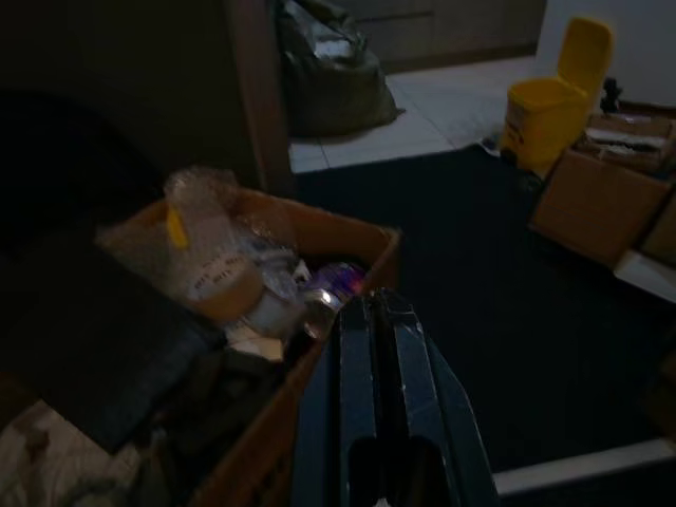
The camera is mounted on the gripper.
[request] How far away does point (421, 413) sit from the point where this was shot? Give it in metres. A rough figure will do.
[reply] approx. 0.07 metres
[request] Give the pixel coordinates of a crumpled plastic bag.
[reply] (206, 247)
